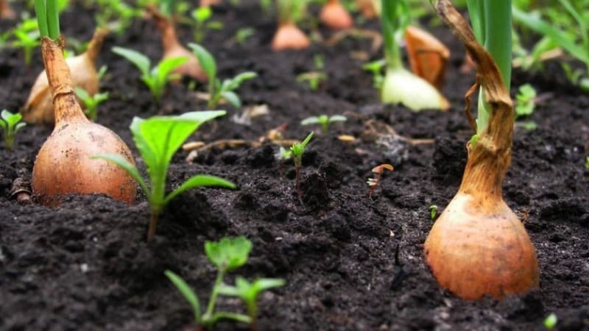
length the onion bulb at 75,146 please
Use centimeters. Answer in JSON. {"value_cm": 7.8}
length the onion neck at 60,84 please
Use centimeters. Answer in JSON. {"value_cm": 4.4}
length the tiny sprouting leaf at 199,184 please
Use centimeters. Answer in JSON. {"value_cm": 3.0}
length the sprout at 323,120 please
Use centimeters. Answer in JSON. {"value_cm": 2.8}
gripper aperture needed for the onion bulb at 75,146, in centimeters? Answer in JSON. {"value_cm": 3.9}
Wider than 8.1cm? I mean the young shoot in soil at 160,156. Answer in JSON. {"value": false}
